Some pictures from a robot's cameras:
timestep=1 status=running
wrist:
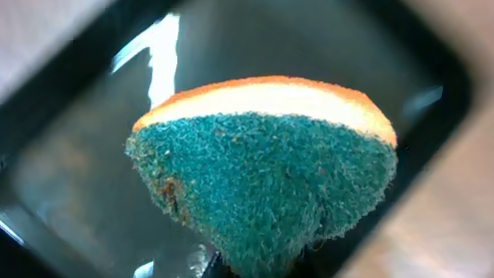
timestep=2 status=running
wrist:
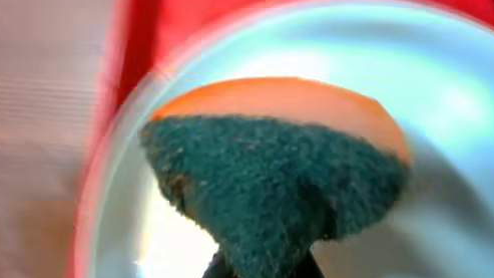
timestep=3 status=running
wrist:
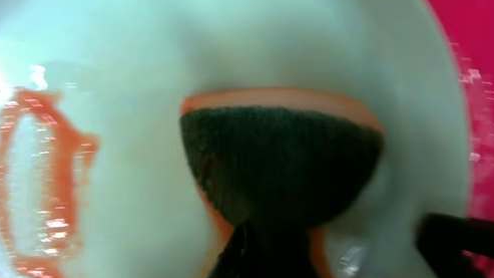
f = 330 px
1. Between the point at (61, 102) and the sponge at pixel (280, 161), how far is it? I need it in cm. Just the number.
6.3
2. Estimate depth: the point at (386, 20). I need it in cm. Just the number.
11.3
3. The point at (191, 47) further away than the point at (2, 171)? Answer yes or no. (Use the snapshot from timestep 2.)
No.
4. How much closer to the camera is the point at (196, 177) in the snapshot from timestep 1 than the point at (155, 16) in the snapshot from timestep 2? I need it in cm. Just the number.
9.2
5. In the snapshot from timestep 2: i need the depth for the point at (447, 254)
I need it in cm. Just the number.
11.7
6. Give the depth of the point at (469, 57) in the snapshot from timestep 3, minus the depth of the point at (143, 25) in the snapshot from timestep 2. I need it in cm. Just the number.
-2.4
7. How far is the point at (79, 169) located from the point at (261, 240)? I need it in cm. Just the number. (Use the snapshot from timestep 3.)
5.6
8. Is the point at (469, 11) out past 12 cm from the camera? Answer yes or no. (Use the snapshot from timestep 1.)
Yes.
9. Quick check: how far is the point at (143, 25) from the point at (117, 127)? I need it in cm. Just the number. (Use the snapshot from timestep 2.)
5.1
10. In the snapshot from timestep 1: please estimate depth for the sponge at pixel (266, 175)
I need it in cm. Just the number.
6.5
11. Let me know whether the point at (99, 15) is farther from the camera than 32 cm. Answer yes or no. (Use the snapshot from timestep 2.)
No.
